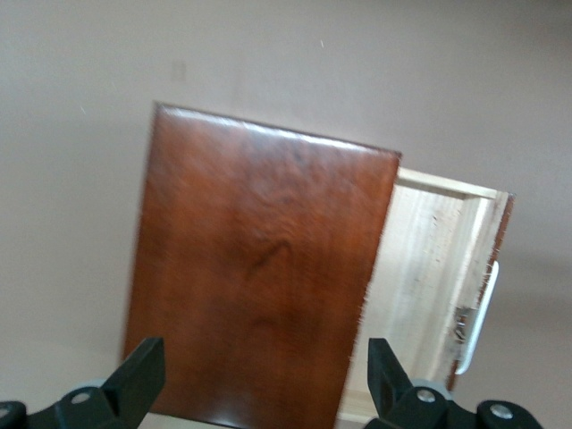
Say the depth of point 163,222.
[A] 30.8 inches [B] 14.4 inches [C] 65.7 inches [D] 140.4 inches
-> B
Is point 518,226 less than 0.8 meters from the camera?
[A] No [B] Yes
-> B
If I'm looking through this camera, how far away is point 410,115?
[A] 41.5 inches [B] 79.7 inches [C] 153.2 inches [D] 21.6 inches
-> D
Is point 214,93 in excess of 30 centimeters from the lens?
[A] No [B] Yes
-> B
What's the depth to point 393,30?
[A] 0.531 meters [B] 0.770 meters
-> A
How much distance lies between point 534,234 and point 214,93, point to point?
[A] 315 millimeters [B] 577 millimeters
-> B
